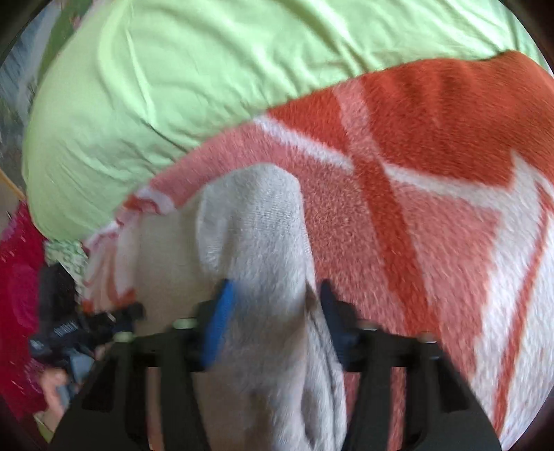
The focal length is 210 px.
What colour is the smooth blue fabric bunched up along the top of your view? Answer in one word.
Green
What's the z-distance of point (408, 177) from the camera?
It's roughly 14.3 cm from the lens.
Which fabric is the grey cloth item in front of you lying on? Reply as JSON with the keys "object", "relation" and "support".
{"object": "grey cloth item", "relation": "on", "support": "reddish-orange and white patterned fabric"}
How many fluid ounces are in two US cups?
There are 16 US fluid ounces in two US cups.
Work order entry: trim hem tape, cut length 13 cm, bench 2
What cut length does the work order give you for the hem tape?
The work order gives a cut length of 13 cm.
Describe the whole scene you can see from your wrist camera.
A soft grey cloth item lies on a reddish-orange fabric with white bands, and pale green fabric is bunched up behind it. Dark gripper parts reach in from the bottom edge, and some deep pink fabric shows at the left.
